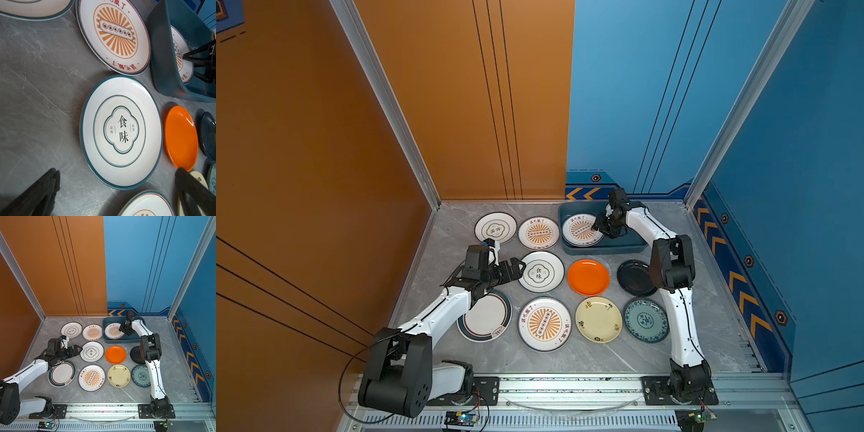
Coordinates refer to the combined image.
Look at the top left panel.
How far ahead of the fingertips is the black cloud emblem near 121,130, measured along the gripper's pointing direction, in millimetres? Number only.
120
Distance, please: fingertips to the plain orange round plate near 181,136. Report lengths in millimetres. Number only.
291
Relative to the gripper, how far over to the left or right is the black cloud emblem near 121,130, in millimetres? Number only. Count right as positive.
+11
